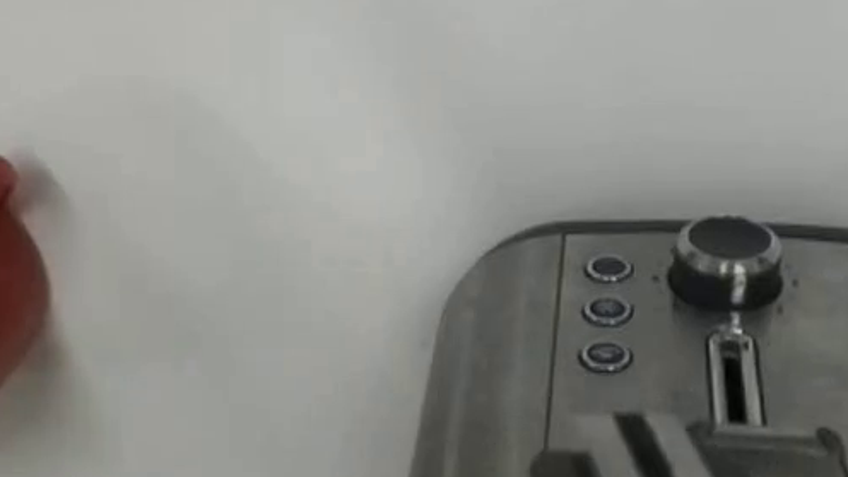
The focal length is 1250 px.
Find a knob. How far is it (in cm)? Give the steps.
Location: (724, 279)
Endpoints: (672, 264), (778, 264)
Apparent span = 778 - 672 = 106 px
Physical span ≈ 2.5 cm
Depth = focal length · physical span / apparent span = 1250 · 2.5 / 106 = 29.5 cm
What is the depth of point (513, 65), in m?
0.339
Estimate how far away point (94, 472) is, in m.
0.444
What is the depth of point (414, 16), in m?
0.337
